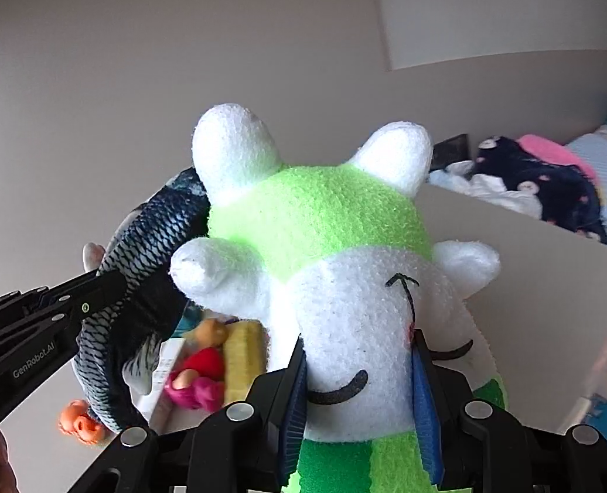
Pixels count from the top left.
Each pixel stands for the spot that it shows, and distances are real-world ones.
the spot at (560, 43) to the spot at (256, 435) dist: 140 cm.
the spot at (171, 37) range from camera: 41 cm.
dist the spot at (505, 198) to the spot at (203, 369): 59 cm.
